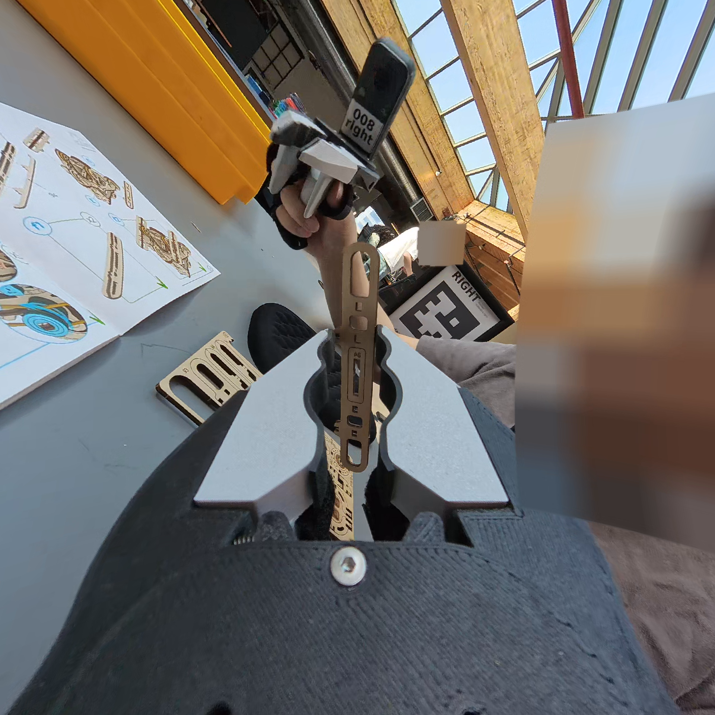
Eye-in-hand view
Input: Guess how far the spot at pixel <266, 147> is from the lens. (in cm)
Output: The range from the camera to the spot at pixel <266, 147> is 37 cm.
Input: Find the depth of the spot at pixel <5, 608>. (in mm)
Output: In this image, the depth of the spot at pixel <5, 608> is roughly 81 mm.
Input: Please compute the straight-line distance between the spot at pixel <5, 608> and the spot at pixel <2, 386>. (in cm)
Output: The vector from the spot at pixel <5, 608> to the spot at pixel <2, 386> has a length of 7 cm.
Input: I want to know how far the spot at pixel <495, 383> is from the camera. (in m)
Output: The range from the camera to the spot at pixel <495, 383> is 0.44 m.
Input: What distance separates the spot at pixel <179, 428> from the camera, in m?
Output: The camera sees the spot at pixel <179, 428> at a depth of 0.16 m.
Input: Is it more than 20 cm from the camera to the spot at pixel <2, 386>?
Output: no
